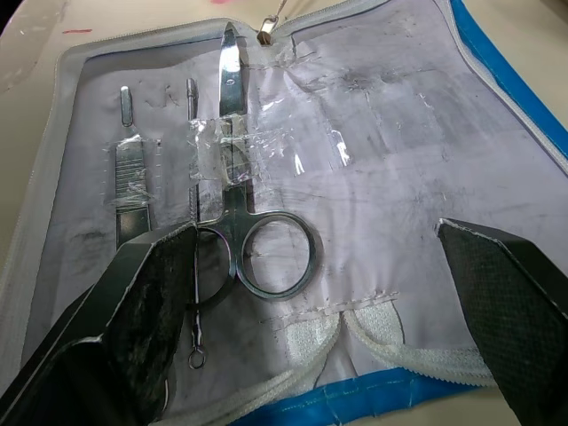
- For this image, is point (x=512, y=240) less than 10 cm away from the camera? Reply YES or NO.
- YES
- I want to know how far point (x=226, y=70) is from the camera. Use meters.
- 0.139 m
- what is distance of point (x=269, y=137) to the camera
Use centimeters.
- 12.0 cm
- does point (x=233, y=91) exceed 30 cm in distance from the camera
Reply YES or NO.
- NO
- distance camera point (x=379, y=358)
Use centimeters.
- 8.1 cm
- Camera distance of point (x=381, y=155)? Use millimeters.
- 112 mm
